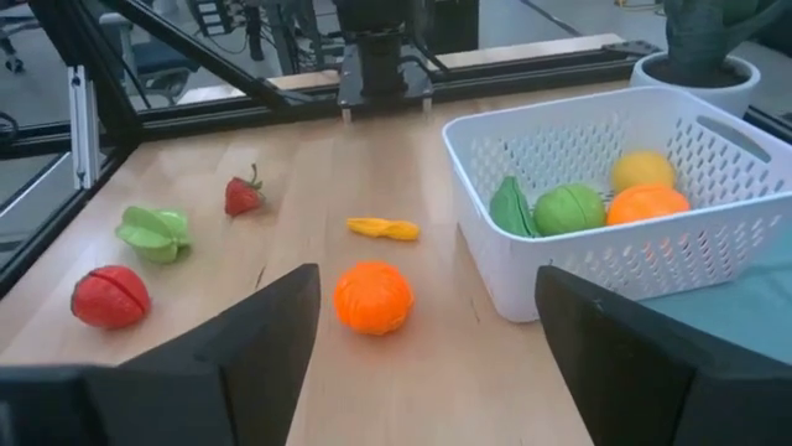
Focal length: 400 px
Operator: Suppose the wrist-camera picture is spun 180 degrees. Of the orange toy fruit at 373,299 or the strawberry at 243,196, which ends up closer to the image's top?
Robot: the orange toy fruit
Operator: As a shutter curtain closes across the frame starting from the right, which is hidden last, the orange toy fruit at 373,299 or the strawberry at 243,196?
Robot: the strawberry
Operator: In image coordinates where y increases downward, which object has the bigger y value: the strawberry at 243,196 or the orange toy fruit at 373,299?
Robot: the orange toy fruit
Operator: Suppose the orange toy fruit at 373,299 slid a tiny bit right within the picture. Would its on-screen distance from the strawberry at 243,196 grow?
Robot: yes
Operator: Leaving out the nearer of the strawberry at 243,196 and the orange toy fruit at 373,299 to the camera, is the orange toy fruit at 373,299 the one left?
Robot: no
